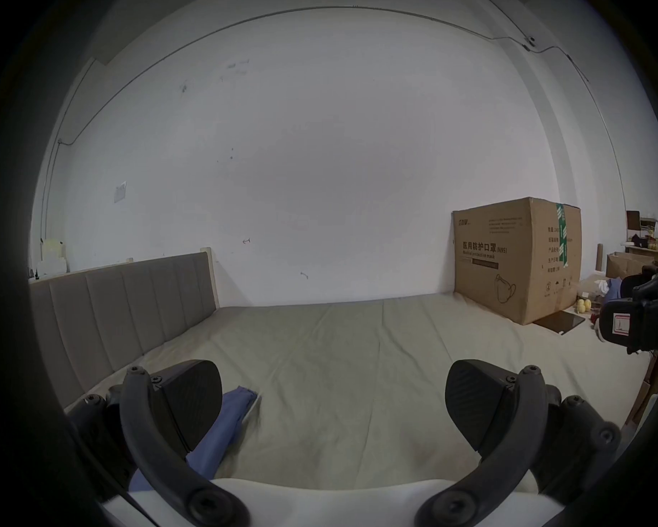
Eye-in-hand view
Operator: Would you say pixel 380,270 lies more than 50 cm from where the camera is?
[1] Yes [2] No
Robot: [1] Yes
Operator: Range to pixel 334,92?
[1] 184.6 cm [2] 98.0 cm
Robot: [2] 98.0 cm
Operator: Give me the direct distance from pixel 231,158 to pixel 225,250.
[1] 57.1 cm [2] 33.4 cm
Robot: [1] 57.1 cm
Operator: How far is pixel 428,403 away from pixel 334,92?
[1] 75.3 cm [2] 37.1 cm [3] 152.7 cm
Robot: [3] 152.7 cm
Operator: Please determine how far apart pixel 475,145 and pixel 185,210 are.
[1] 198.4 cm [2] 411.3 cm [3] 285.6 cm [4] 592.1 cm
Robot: [1] 198.4 cm
